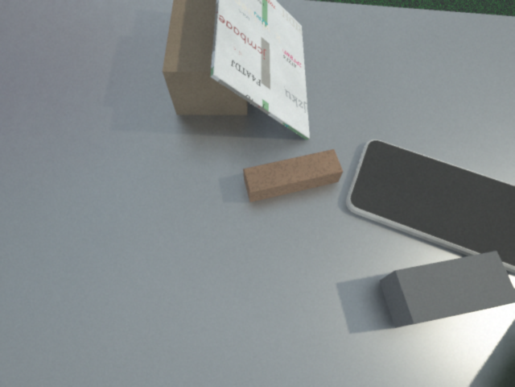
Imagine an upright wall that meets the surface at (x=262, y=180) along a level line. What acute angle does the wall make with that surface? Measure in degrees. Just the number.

90

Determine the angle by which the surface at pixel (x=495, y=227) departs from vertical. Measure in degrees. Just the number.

90

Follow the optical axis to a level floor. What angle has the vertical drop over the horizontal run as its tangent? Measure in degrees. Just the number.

65

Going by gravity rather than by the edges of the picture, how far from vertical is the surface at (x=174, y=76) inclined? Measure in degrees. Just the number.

0

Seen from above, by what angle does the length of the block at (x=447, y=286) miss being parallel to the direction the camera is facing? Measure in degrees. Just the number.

80

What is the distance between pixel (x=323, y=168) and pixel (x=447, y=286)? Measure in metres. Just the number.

0.119

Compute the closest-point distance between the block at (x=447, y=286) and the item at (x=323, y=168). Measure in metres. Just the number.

0.085

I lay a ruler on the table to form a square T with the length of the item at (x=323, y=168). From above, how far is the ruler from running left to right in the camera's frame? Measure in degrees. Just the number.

76

